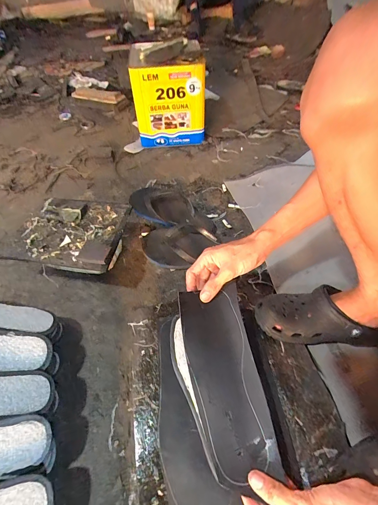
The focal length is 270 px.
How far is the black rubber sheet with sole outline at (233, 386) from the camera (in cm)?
40.7
